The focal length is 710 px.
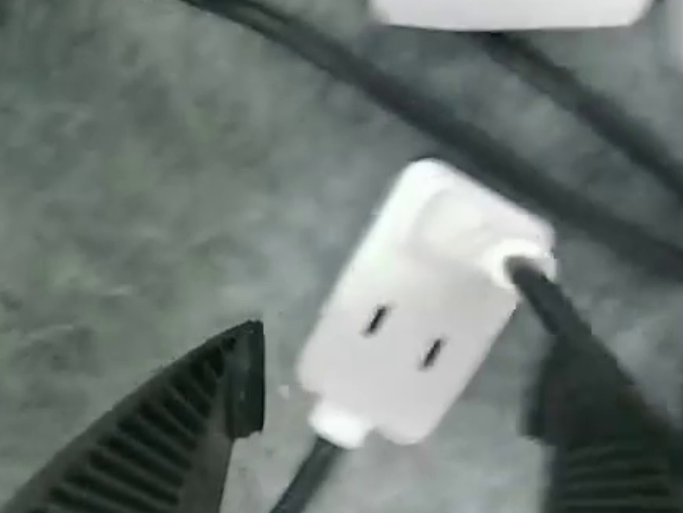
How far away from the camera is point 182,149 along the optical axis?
15.0 cm

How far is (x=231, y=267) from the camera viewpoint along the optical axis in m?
0.152

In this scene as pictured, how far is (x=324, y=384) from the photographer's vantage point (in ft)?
0.449

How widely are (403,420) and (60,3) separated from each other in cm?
11.1

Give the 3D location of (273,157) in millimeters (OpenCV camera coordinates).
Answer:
(-14, -21, 148)

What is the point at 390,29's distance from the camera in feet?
0.472

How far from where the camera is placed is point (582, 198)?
145 millimetres

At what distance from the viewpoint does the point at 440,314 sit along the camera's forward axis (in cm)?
13.2

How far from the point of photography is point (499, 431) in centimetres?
15.1

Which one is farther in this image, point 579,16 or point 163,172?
point 163,172

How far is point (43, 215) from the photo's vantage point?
0.153m

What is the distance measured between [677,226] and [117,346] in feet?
0.392

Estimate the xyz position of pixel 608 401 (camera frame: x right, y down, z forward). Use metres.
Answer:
(0.036, 0.019, 0.097)

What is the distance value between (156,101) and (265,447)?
78 millimetres

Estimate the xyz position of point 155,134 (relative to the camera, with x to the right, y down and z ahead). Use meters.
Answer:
(-0.040, -0.026, 0.150)

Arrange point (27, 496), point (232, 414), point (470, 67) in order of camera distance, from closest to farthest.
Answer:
point (27, 496) < point (232, 414) < point (470, 67)

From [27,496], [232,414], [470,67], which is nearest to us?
[27,496]

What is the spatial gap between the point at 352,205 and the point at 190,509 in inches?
2.88

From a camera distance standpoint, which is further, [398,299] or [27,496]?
[398,299]

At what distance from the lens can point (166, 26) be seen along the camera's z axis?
0.147m

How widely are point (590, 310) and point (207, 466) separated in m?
0.086

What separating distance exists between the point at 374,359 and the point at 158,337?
1.97 inches

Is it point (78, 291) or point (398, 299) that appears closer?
point (398, 299)
